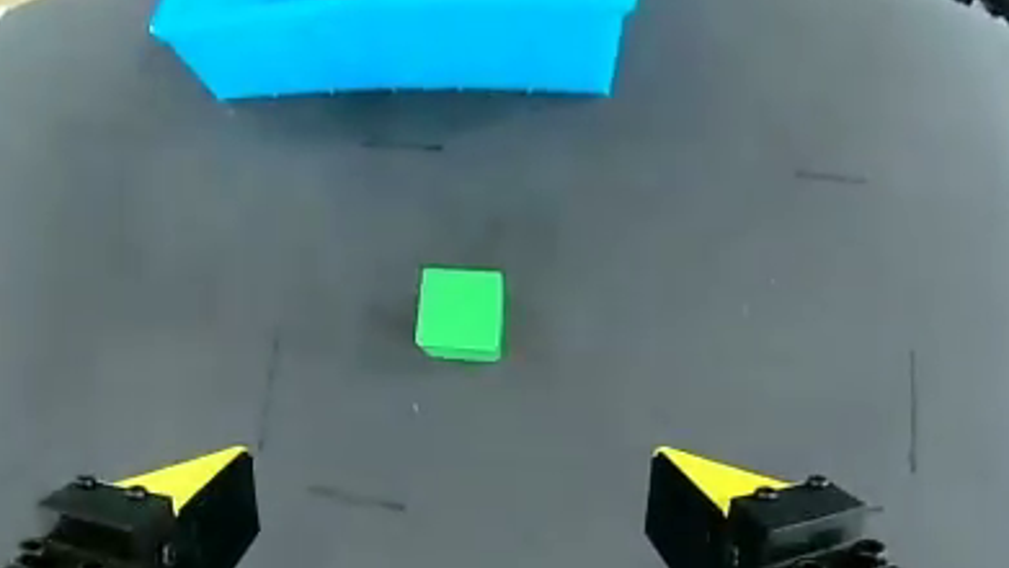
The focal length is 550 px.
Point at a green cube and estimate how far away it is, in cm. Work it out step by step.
Position in the image: (463, 303)
Opposite edges: (458, 360), (463, 270)
Size in pixels = sqrt((463 - 458)^2 + (360 - 270)^2) = 90 px
Real size: about 3.2 cm
Distance from the camera = focal length * real size / size in pixels = 550 * 3.2 / 90 = 19.6 cm
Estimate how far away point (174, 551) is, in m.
0.064
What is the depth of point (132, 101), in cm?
28.5
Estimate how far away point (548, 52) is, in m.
0.223
